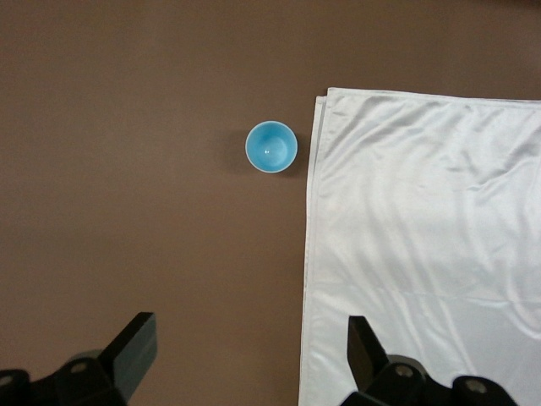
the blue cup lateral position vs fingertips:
right by 7 millimetres
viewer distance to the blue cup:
554 millimetres
